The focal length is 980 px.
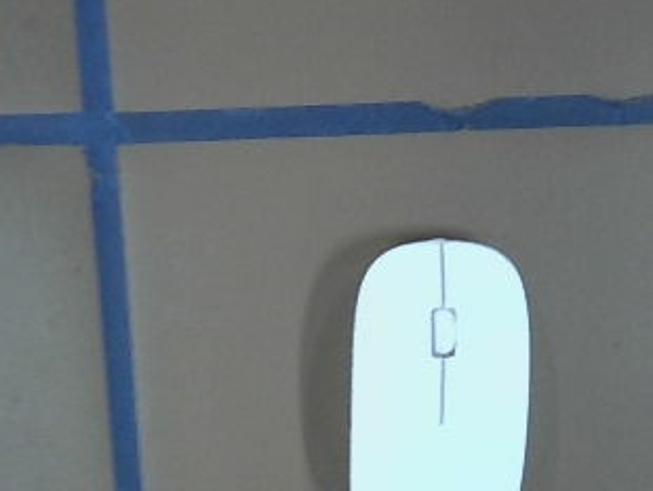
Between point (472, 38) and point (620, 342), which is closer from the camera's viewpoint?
point (472, 38)

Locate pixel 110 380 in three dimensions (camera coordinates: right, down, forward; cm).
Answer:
(-7.5, 4.7, 33.4)

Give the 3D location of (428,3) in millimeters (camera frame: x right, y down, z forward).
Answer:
(31, -75, 311)

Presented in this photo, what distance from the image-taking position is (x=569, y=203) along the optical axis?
0.328 metres

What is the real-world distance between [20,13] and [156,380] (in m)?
0.127

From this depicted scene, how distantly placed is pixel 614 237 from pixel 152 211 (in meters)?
0.153

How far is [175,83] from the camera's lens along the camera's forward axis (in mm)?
313

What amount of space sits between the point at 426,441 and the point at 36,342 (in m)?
0.137

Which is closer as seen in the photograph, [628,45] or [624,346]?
[628,45]

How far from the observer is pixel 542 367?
1.116ft

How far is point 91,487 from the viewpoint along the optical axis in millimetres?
343

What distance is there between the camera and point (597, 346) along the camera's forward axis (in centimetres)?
33.9

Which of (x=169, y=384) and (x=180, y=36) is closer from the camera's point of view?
(x=180, y=36)

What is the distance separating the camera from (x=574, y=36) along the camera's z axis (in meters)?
0.316

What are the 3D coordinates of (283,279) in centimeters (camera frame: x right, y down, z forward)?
(-1.5, 1.1, 32.9)

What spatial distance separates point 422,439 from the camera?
331mm

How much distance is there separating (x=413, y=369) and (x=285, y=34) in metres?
0.116

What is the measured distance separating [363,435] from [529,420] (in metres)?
0.061

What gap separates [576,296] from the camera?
1.099 feet

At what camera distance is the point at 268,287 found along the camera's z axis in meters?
0.329

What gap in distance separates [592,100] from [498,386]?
0.097m
